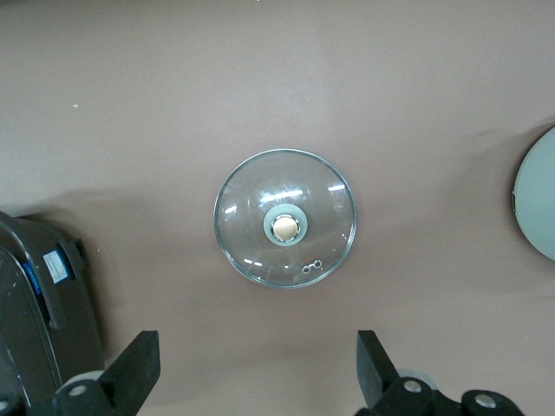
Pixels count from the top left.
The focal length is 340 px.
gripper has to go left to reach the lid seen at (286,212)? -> Nope
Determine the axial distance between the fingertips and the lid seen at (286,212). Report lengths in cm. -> Around 36.4 centimetres
